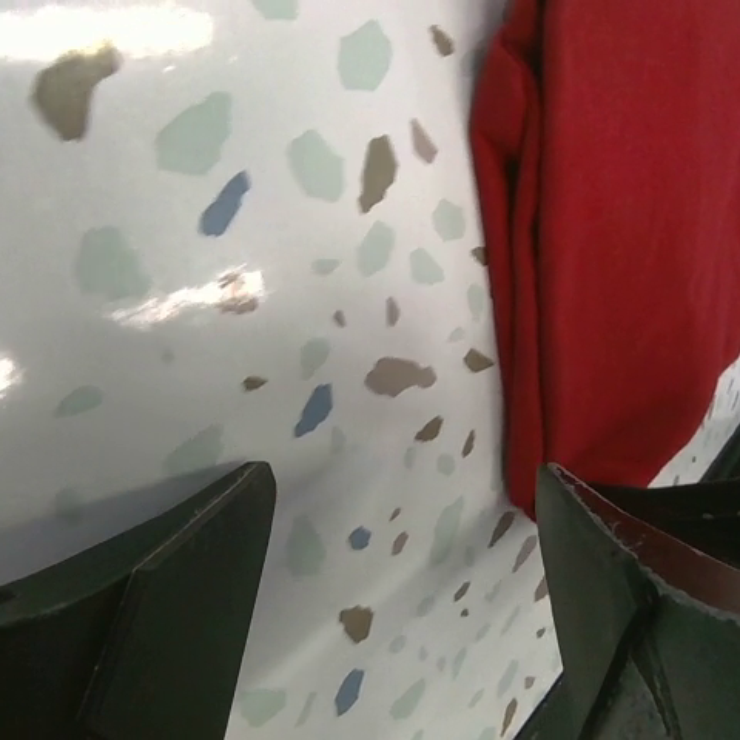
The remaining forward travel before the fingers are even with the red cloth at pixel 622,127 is 120 mm.
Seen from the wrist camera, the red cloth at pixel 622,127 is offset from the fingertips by 73 mm right.
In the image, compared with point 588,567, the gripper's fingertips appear higher.
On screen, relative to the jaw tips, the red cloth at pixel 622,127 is higher.
